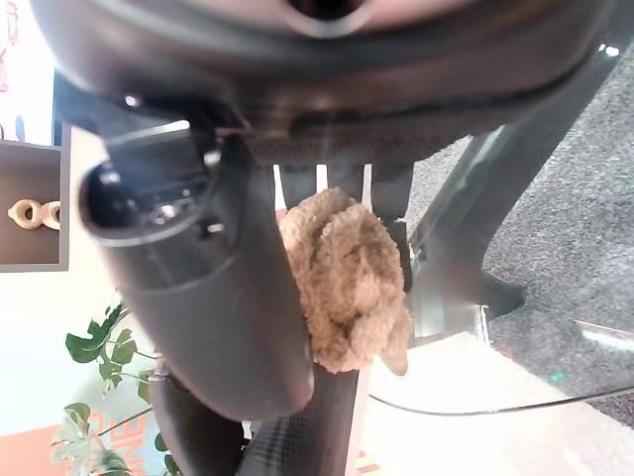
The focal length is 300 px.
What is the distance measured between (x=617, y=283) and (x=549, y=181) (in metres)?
0.184

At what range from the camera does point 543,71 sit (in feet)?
0.152

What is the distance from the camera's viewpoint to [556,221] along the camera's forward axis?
0.493m

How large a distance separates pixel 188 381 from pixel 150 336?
1.6 cm

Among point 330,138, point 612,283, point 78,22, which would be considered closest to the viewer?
point 78,22

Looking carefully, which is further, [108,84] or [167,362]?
[167,362]

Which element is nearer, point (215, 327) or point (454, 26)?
point (454, 26)

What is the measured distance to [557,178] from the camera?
0.490 metres

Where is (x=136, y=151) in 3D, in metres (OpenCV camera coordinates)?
(-0.030, -0.016, 0.051)

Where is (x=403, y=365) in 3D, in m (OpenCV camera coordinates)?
(0.032, 0.042, 0.106)

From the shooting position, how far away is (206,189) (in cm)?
5.4

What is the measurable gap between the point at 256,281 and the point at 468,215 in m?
0.330

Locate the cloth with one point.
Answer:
(348,278)

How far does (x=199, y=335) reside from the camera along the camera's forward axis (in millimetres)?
65

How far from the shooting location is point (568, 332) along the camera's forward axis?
498 millimetres

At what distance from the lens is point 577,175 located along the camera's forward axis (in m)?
0.468

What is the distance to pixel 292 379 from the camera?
84 mm

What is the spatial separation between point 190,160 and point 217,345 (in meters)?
0.040
